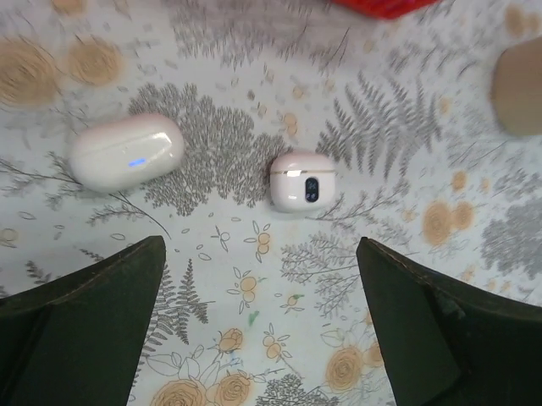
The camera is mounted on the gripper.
camera range to the spot at (x=518, y=260): 405 millimetres.
the small white charging case at (x=302, y=182) distance from lens: 244 millimetres.
farther one between the spot at (x=174, y=63) and the larger closed white oval case at (x=128, y=151): The spot at (x=174, y=63).
closer one (the spot at (x=279, y=78), the spot at (x=136, y=37)): The spot at (x=136, y=37).
camera-to-spot at (x=279, y=182) distance: 243 millimetres.
the spot at (x=118, y=35) z distance from camera: 211 millimetres.
